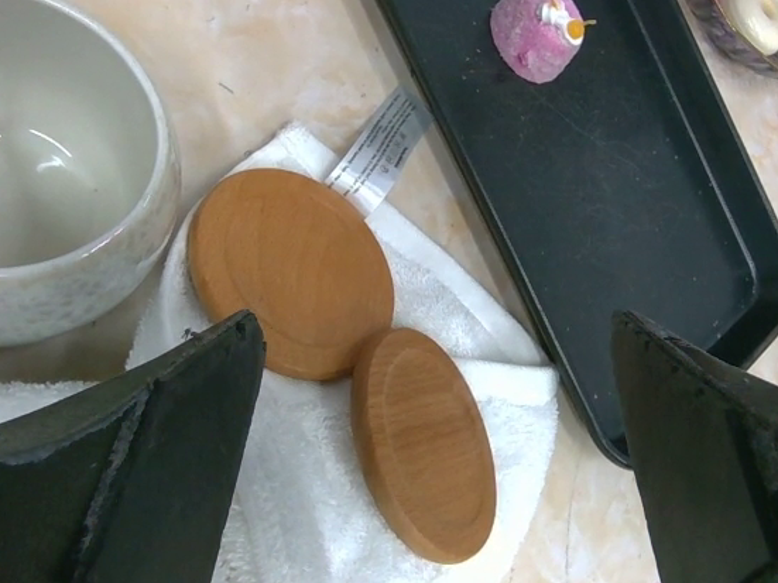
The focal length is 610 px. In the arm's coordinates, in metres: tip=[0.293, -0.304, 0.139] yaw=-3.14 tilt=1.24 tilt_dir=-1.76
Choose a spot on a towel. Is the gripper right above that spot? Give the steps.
Towel: pixel (307, 535)
Where the gripper would land: (316, 364)
Offset right in the image ≈ -0.010 m
Offset up in the image ≈ -0.052 m
Image right, in the arm's axes = (cos(yaw), sin(yaw)) = (cos(-3.14), sin(-3.14)) = (-1.000, -0.002)
Image up, in the arm's axes = (-sin(yaw), cos(yaw)) = (0.002, -1.000)
Move = offset right × image right + offset up × image up = -0.010 × (-1.000, -0.002) + (-0.052) × (0.002, -1.000) = (0.010, 0.052) m
New position = tip + move = (0.293, -0.304) + (0.010, 0.052) = (0.303, -0.252) m
Distance to move = √(0.010² + 0.052²) = 0.053 m
Lined up (within 0.02 m)? 0.053 ≥ 0.02, so no
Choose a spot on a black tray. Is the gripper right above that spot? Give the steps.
Black tray: pixel (602, 157)
Where the gripper would land: (316, 364)
Offset right in the image ≈ 0.191 m
Offset up in the image ≈ 0.148 m
Image right, in the arm's axes = (cos(yaw), sin(yaw)) = (cos(-3.14), sin(-3.14)) = (-1.000, -0.002)
Image up, in the arm's axes = (-sin(yaw), cos(yaw)) = (0.002, -1.000)
Move = offset right × image right + offset up × image up = 0.191 × (-1.000, -0.002) + 0.148 × (0.002, -1.000) = (-0.191, -0.148) m
New position = tip + move = (0.293, -0.304) + (-0.191, -0.148) = (0.102, -0.452) m
Distance to move = √((-0.191)² + (-0.148)²) = 0.242 m
Lined up (within 0.02 m)? 0.242 ≥ 0.02, so no
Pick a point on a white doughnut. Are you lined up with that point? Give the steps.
White doughnut: pixel (751, 4)
Where the gripper would land: (316, 364)
Offset right in the image ≈ 0.326 m
Offset up in the image ≈ 0.295 m
Image right, in the arm's axes = (cos(yaw), sin(yaw)) = (cos(-3.14), sin(-3.14)) = (-1.000, -0.002)
Image up, in the arm's axes = (-sin(yaw), cos(yaw)) = (0.002, -1.000)
Move = offset right × image right + offset up × image up = 0.326 × (-1.000, -0.002) + 0.295 × (0.002, -1.000) = (-0.325, -0.296) m
New position = tip + move = (0.293, -0.304) + (-0.325, -0.296) = (-0.032, -0.600) m
Distance to move = √((-0.325)² + (-0.296)²) = 0.440 m
Lined up (within 0.02 m)? 0.440 ≥ 0.02, so no
